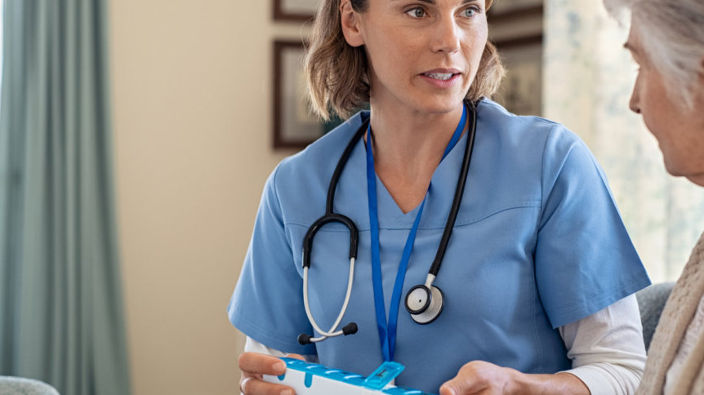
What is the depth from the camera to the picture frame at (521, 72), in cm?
365.2
